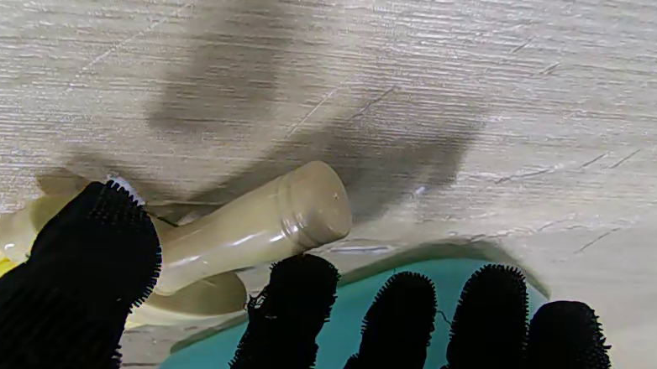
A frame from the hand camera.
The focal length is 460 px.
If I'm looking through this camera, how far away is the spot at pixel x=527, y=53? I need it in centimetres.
11.1cm

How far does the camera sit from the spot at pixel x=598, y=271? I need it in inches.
9.1in

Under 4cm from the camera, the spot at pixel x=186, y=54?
no

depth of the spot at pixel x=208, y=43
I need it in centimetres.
10.0cm

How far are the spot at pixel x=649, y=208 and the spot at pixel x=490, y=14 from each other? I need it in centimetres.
12.9cm

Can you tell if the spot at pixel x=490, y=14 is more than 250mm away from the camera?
no

